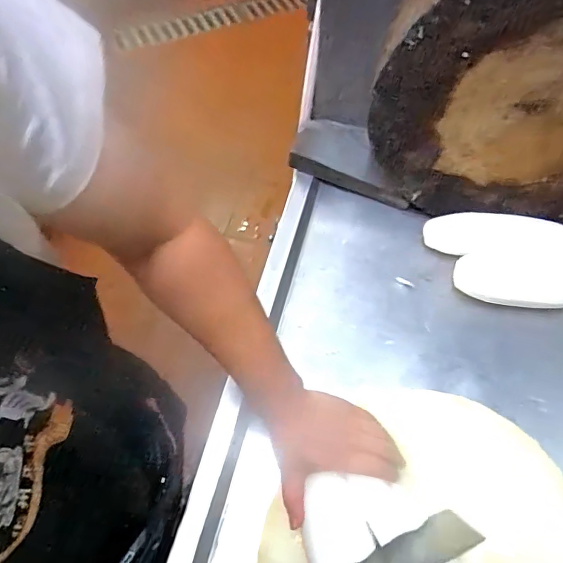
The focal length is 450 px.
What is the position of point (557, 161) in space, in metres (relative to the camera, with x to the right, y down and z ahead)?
(0.388, -0.169, 0.592)

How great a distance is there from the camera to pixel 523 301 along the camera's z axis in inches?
24.94

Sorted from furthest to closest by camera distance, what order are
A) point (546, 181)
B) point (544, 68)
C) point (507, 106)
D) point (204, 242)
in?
point (546, 181) > point (507, 106) > point (544, 68) > point (204, 242)

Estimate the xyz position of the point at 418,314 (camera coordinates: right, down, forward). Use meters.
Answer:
(0.213, 0.051, 0.667)

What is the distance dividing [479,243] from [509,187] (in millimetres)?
94

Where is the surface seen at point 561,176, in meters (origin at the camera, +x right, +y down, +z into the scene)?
(0.406, -0.152, 0.608)

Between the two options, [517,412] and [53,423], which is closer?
[53,423]

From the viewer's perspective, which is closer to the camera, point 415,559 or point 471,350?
point 415,559

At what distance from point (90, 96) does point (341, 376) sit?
1.505ft

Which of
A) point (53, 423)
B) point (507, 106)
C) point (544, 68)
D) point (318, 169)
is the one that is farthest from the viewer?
point (318, 169)

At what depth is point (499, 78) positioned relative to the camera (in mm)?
521

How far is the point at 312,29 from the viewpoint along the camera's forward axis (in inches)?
29.01

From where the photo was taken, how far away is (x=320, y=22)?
731 mm

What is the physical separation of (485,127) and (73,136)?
514mm

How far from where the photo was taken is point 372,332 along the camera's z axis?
25.85 inches

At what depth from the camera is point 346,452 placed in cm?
48.3

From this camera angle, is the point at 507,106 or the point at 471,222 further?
the point at 471,222

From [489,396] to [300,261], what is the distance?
1.134ft

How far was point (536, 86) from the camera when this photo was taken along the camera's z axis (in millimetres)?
519

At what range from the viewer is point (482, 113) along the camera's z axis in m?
0.57

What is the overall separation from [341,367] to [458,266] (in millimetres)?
233

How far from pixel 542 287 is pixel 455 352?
0.539ft

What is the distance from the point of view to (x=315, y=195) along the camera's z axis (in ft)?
2.58
